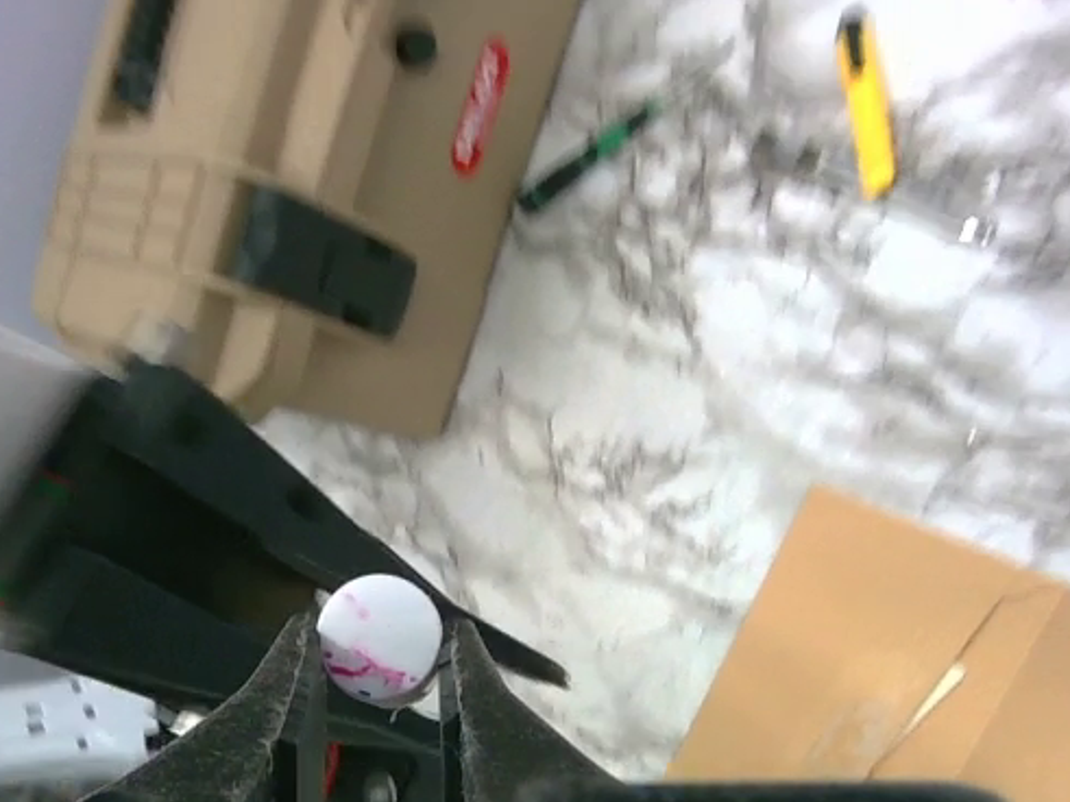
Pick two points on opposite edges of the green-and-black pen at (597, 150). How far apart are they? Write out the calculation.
True size ≈ 9.9 cm
Edges: (520, 208), (657, 106)
Size in the image = √((657 − 520)² + (208 − 106)²) = 171 px
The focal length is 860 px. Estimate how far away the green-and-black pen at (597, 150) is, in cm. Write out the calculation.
Distance = focal length × true size / size in the image = 860 × 9.9 / 171 = 49.8 cm
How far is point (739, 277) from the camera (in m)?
0.454
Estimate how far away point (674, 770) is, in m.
0.443
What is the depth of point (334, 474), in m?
0.663
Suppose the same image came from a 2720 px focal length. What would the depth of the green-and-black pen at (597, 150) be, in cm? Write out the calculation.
Distance = focal length × true size / size in the image = 2720 × 9.9 / 171 = 157.5 cm
